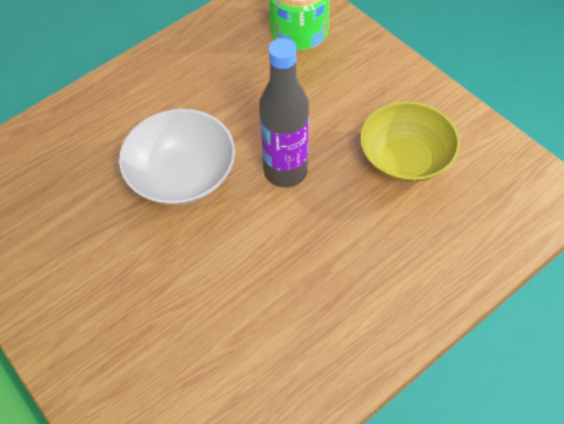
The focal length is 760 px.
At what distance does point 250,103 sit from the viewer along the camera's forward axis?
1087 millimetres

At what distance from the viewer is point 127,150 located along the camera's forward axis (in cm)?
99.7

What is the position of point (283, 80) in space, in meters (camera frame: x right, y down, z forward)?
(0.001, -0.149, 0.850)

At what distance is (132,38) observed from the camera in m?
2.112

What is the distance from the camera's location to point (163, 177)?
3.333ft

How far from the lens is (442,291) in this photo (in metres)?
0.925

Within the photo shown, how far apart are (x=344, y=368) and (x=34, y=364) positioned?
362 mm

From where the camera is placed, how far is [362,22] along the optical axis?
1.168m

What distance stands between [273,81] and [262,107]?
4.7 cm

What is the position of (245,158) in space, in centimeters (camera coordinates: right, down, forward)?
(-5.1, -7.3, 103.5)

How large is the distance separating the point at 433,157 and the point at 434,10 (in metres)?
1.245

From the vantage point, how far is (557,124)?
1918 millimetres

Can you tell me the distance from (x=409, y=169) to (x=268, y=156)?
0.194 metres

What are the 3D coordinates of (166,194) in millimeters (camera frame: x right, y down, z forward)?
(-153, -24, 1000)

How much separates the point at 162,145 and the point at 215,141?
77mm

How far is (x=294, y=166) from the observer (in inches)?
38.19

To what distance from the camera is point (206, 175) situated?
1015 mm
